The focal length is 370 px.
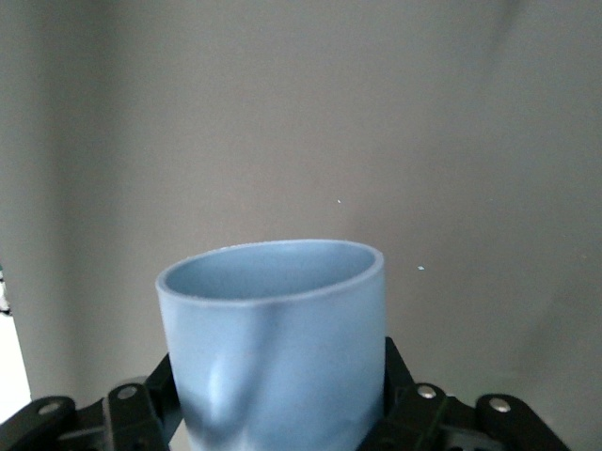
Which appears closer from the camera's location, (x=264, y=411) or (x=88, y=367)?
(x=264, y=411)

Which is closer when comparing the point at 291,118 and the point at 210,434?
the point at 210,434

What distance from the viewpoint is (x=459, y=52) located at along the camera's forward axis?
400 mm

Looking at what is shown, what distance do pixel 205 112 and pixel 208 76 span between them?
1.66 inches

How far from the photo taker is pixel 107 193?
0.508 meters

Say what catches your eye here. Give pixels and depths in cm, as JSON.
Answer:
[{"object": "cup", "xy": [273, 348], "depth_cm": 9.4}]

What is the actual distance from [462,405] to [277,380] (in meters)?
0.057

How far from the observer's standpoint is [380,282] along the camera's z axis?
121 millimetres

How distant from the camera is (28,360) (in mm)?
681

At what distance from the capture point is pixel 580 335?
56.7cm

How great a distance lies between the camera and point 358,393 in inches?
4.25

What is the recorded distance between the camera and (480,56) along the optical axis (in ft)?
1.314

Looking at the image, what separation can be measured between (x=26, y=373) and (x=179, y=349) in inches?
32.04

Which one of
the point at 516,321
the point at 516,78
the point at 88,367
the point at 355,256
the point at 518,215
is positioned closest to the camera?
the point at 355,256

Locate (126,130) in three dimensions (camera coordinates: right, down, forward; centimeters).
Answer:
(-22.7, -12.5, 46.5)

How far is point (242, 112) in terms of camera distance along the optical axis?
1.461ft

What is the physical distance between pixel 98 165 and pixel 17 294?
1.004 ft

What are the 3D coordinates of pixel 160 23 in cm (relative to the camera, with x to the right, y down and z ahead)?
(-16.1, -22.9, 40.6)
